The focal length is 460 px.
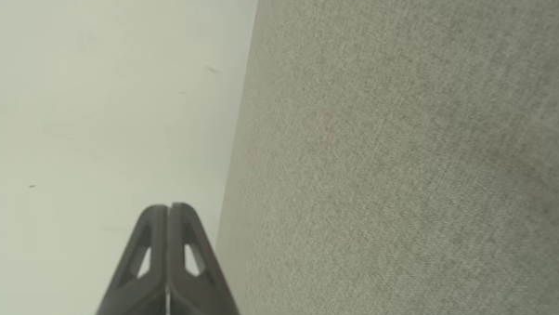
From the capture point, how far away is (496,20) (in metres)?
0.172

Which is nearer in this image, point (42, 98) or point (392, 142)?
point (392, 142)

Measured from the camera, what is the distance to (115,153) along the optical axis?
22.68 inches

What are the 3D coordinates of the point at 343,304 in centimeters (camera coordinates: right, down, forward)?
(3.2, 7.4, 23.6)

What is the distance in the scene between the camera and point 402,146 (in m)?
0.208

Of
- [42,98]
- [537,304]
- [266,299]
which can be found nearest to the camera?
[537,304]

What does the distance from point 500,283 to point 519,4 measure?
8.8 cm

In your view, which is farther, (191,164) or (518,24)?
(191,164)

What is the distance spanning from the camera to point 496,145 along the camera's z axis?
16.6 cm

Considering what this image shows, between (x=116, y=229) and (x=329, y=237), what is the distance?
439 mm

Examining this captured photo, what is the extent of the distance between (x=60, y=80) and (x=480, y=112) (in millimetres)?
483

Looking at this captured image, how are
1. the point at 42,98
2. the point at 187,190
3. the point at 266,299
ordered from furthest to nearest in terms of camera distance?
the point at 187,190 → the point at 42,98 → the point at 266,299

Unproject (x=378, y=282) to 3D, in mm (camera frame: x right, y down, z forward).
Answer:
(43, 56, 211)

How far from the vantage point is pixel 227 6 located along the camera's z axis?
22.31 inches

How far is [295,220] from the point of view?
0.301m

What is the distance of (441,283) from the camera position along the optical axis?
0.180 metres

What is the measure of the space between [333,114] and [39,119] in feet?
1.330

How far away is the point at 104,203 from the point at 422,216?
496 mm

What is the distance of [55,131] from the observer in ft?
1.753

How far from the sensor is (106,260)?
61.7 cm

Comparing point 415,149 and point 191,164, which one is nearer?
point 415,149

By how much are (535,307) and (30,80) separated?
52.8cm

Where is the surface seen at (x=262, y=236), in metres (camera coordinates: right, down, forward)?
(-0.014, 0.062, 0.361)
